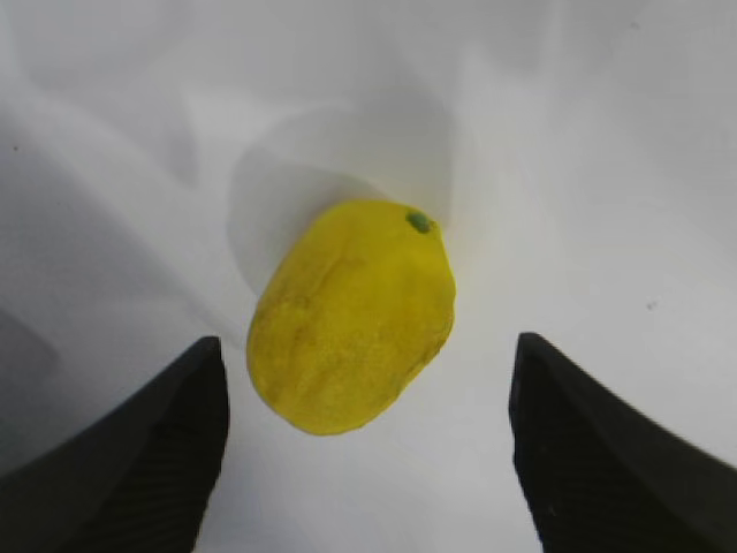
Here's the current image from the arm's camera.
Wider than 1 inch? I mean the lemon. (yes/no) Yes.
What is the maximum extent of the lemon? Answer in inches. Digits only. 2.4
